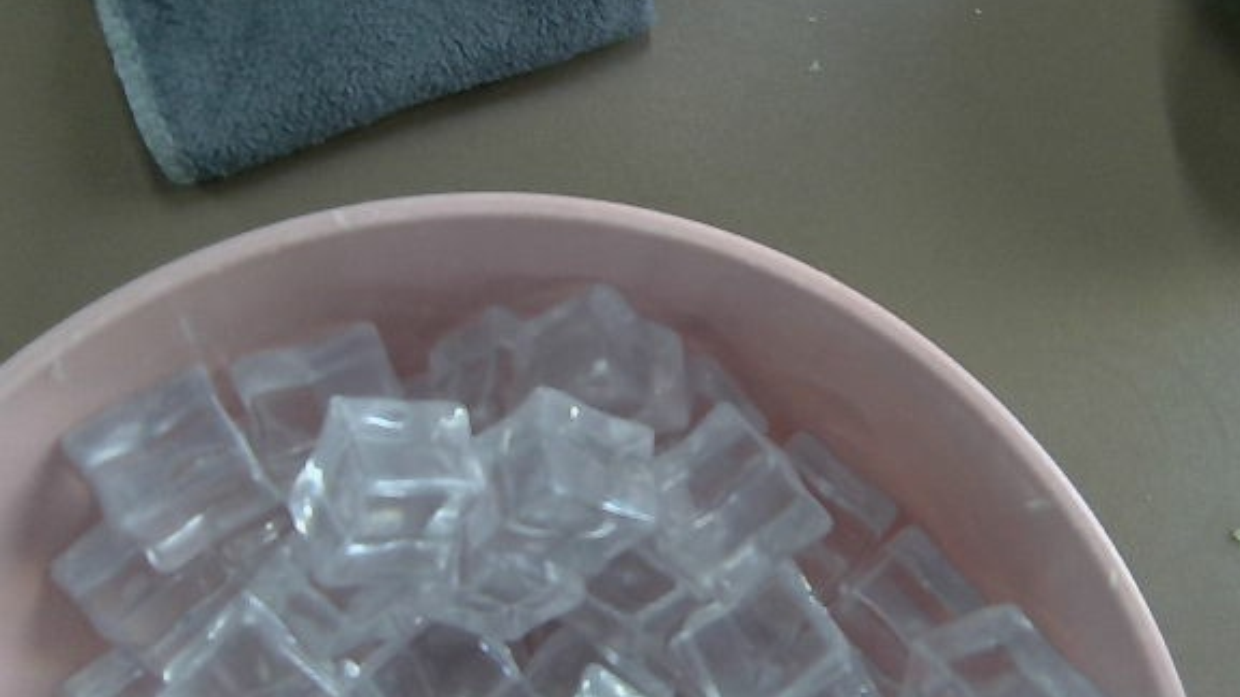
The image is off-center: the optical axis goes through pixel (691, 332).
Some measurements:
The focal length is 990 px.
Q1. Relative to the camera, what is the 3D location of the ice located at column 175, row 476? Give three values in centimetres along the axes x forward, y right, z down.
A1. [15.9, -8.2, 2.3]

